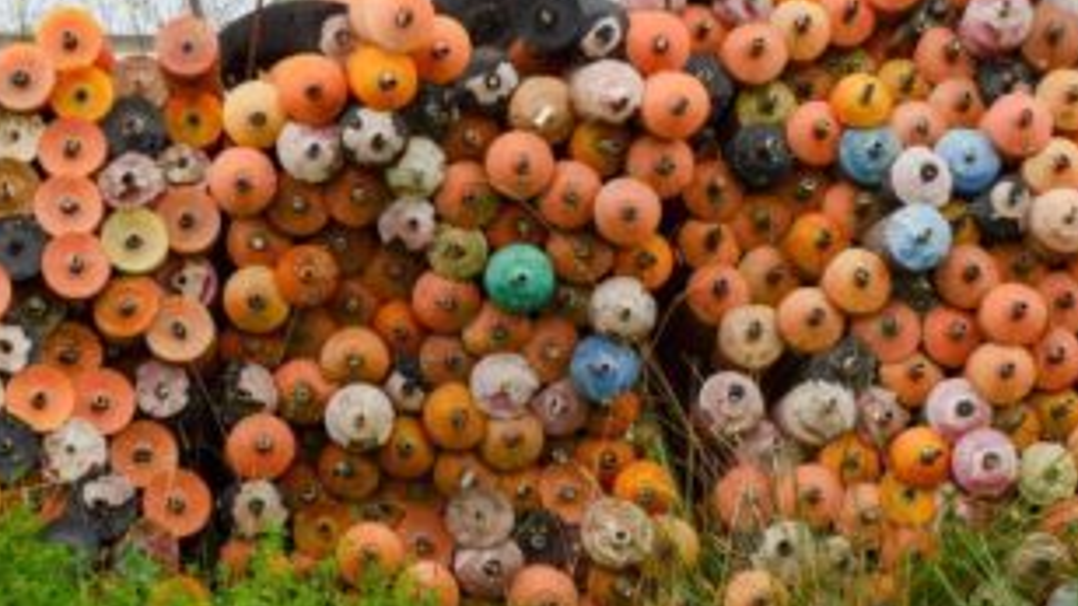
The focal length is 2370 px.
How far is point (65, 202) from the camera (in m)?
7.859
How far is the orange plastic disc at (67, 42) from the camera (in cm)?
796.1
